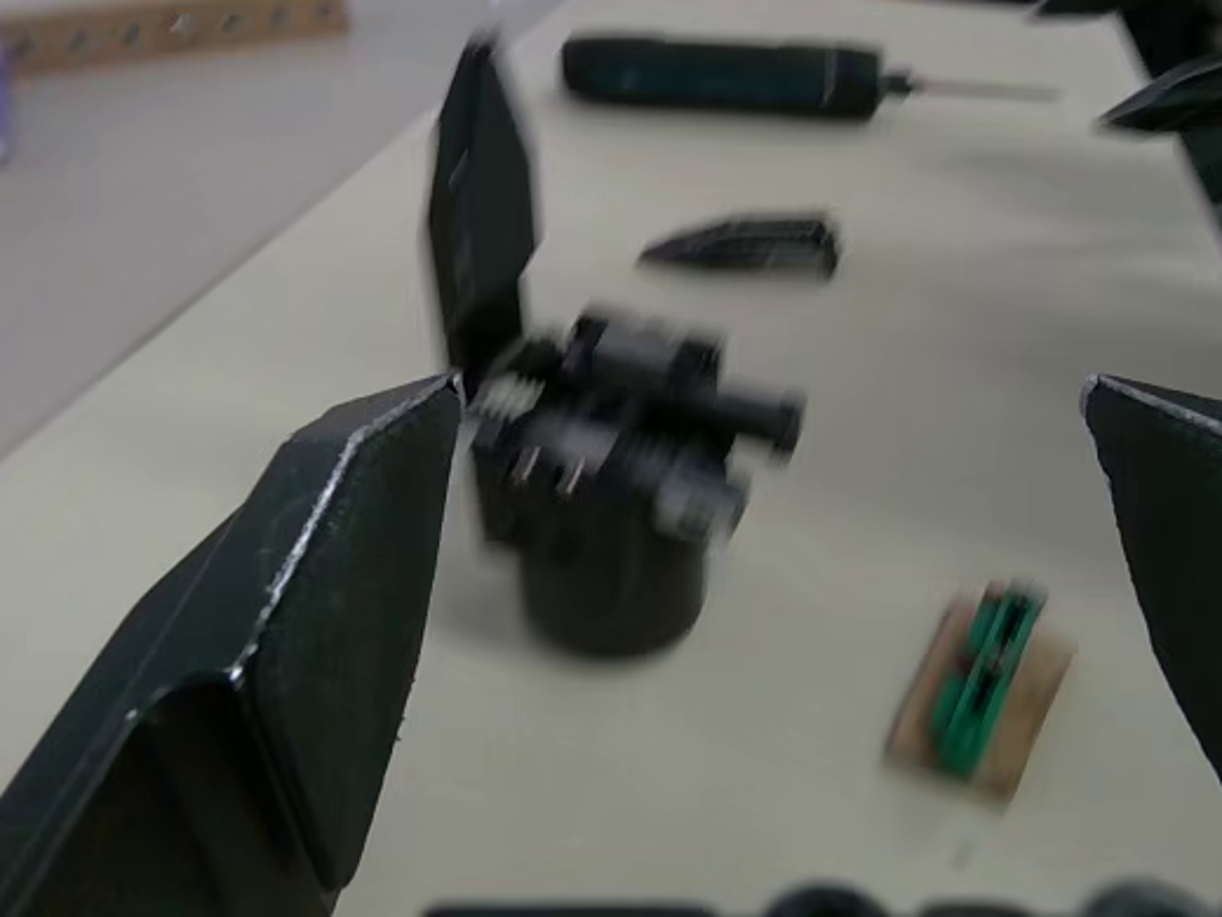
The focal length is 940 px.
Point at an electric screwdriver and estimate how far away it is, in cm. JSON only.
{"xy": [800, 81], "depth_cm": 49.0}
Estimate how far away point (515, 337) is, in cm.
21.1
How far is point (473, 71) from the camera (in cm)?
17.7
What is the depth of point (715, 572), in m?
0.251
